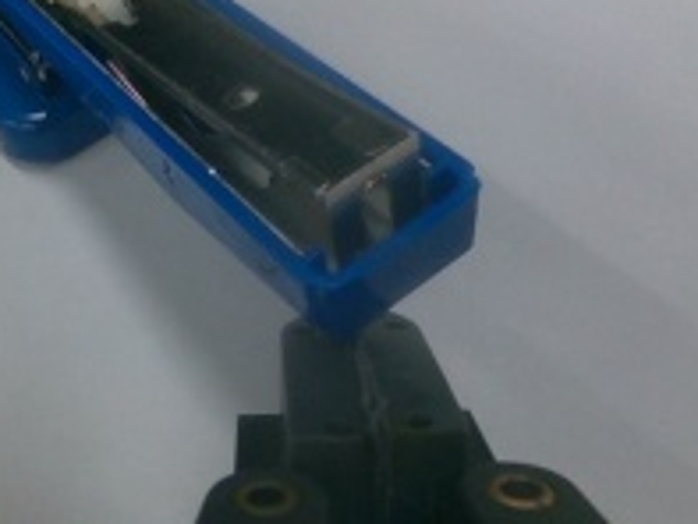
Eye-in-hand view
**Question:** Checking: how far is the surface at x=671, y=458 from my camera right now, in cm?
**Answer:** Around 12.7 centimetres

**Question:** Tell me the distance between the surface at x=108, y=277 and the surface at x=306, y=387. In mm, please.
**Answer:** Around 70 millimetres

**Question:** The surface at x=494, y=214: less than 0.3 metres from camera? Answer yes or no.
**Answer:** Yes

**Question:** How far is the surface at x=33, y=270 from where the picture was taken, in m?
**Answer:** Around 0.141 metres

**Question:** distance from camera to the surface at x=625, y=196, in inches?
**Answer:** Around 5.9 inches

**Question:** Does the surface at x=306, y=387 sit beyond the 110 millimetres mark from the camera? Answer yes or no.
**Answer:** No

